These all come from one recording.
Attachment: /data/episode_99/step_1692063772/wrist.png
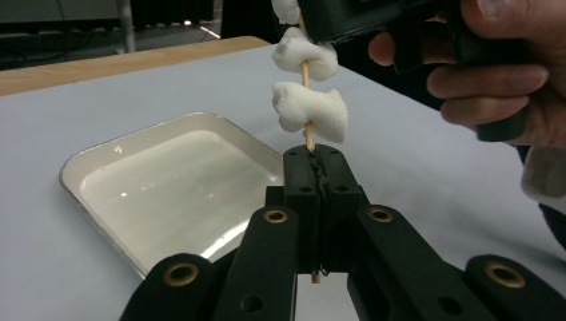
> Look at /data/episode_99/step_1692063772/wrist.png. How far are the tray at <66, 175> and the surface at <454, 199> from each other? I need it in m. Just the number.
0.354
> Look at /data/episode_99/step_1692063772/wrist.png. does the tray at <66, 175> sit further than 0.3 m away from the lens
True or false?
false
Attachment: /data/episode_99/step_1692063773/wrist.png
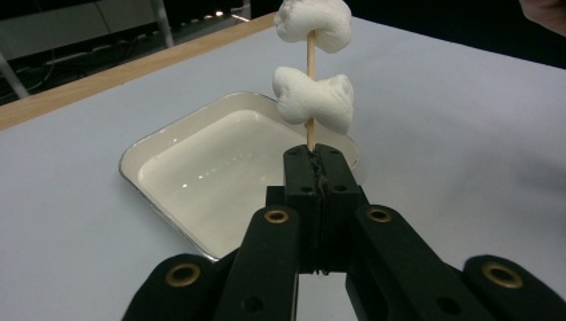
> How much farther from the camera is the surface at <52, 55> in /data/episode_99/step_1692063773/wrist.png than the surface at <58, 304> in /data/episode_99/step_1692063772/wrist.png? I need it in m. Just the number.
1.459
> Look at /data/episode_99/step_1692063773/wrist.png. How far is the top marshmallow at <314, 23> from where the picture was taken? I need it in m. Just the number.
0.122
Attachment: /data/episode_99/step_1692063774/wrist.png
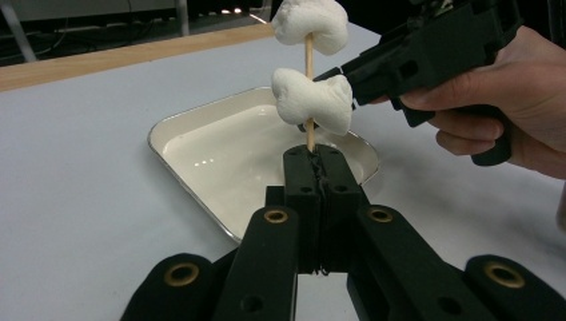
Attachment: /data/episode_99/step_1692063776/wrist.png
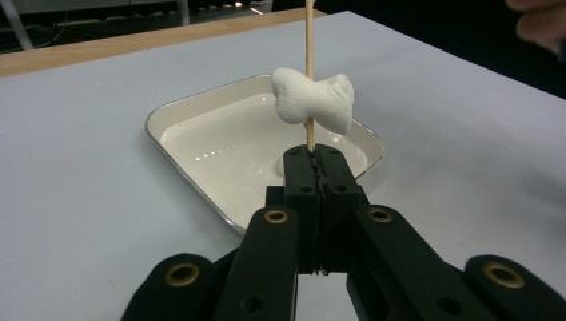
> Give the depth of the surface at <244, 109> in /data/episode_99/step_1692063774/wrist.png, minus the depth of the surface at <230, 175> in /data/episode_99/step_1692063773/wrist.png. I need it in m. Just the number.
0.059
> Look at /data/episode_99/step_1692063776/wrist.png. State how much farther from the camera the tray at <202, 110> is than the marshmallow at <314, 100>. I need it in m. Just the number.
0.140
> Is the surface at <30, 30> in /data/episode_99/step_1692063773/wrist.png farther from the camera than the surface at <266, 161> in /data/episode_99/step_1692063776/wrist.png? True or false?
true
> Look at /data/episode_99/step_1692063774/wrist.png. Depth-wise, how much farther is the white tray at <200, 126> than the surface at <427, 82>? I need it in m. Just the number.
0.118
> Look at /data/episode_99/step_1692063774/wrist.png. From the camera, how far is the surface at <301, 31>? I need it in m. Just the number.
0.128
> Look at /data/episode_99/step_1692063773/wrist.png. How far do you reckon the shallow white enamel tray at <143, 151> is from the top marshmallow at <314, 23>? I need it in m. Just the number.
0.186
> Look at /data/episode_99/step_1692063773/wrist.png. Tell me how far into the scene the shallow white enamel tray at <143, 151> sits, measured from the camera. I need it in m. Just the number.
0.245
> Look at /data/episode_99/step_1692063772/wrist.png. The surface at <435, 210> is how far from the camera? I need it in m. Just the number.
0.286
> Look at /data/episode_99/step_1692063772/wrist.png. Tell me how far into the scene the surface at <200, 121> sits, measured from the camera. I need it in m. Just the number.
0.299
